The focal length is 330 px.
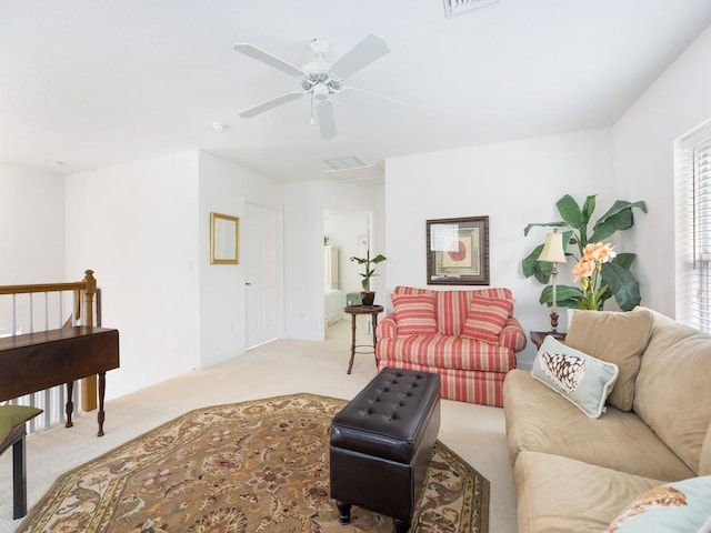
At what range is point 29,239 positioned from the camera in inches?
178

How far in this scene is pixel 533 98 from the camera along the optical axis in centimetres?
270

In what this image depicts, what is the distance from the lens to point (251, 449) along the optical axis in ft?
7.14

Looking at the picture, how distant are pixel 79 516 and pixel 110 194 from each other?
417cm

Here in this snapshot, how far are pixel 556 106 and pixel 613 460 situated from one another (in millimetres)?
2724

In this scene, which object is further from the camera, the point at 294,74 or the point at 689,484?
the point at 294,74

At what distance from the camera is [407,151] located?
3.99m

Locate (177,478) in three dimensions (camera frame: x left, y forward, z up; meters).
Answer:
(1.01, 1.88, -1.20)

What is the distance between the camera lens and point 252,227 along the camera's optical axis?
16.1 ft

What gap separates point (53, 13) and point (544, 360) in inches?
133

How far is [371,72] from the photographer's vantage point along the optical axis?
7.56 feet

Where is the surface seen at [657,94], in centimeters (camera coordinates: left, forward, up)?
(-226, 250, 129)

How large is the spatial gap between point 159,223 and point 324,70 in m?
3.24

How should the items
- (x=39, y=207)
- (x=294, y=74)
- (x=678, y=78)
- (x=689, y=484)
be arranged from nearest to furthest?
(x=689, y=484)
(x=294, y=74)
(x=678, y=78)
(x=39, y=207)

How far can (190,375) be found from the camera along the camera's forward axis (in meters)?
3.66

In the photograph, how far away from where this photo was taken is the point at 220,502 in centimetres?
170

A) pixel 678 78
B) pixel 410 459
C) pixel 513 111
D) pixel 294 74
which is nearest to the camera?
pixel 410 459

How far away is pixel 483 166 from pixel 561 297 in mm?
1679

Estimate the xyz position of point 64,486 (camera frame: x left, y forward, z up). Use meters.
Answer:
(1.59, 1.82, -1.21)

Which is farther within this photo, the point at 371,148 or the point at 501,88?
the point at 371,148

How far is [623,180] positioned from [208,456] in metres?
4.12

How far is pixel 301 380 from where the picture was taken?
3480 millimetres

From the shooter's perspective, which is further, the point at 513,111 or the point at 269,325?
the point at 269,325
